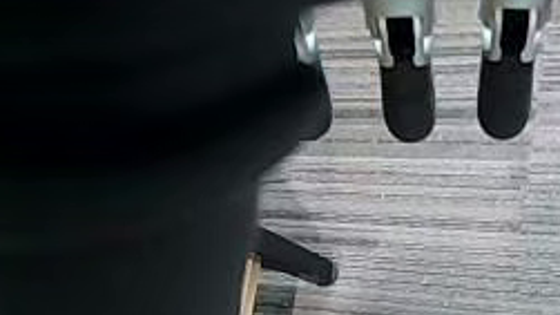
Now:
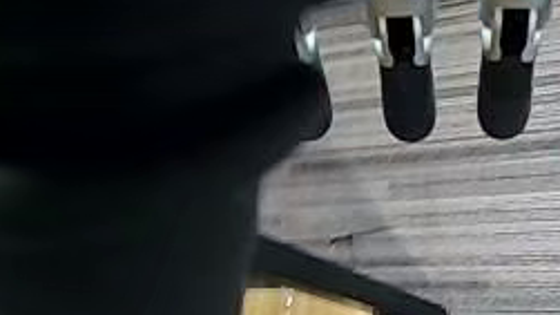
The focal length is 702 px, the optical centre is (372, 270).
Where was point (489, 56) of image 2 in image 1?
on the gripper
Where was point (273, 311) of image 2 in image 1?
hidden
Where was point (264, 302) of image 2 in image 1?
hidden
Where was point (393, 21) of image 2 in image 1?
on the gripper
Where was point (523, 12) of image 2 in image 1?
on the gripper
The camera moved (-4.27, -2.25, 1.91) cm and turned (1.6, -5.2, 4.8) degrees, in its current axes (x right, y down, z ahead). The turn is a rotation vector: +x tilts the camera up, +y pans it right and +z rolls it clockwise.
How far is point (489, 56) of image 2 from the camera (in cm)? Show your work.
Same point in image 1: it moves with the camera, so can't triangulate
Estimated depth ≈ 17.7 cm
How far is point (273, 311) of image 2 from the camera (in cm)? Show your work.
Same point in image 1: hidden, so can't triangulate
Estimated depth ≈ 59.9 cm
